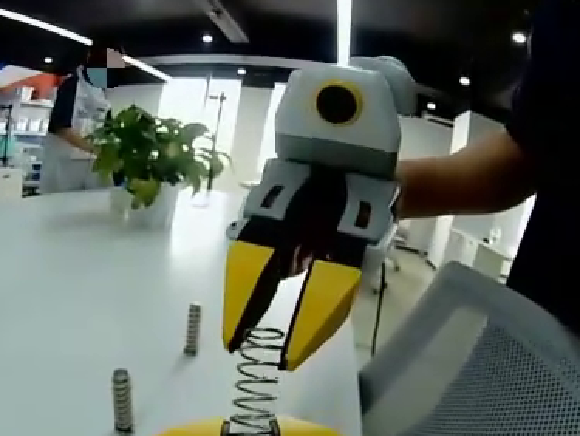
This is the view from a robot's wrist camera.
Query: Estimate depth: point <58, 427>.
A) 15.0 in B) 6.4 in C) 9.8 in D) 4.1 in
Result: B) 6.4 in
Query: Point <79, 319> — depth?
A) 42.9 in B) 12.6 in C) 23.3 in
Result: B) 12.6 in
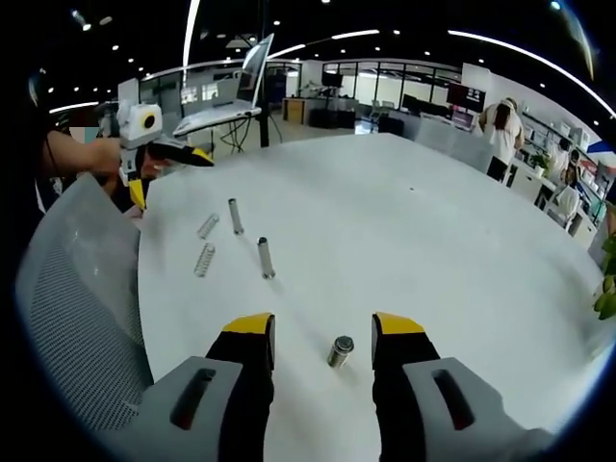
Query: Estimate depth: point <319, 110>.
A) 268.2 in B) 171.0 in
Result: B) 171.0 in
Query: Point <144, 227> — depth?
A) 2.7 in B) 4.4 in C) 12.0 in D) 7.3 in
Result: C) 12.0 in
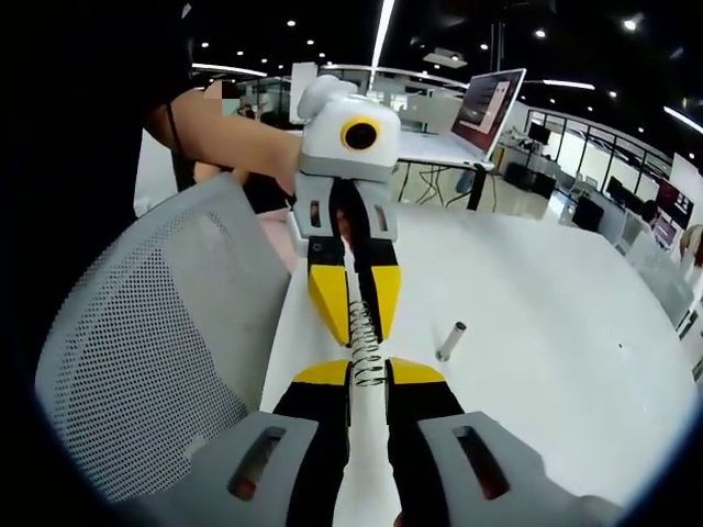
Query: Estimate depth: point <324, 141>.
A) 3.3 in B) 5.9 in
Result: B) 5.9 in
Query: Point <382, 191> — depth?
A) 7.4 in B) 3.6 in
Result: A) 7.4 in
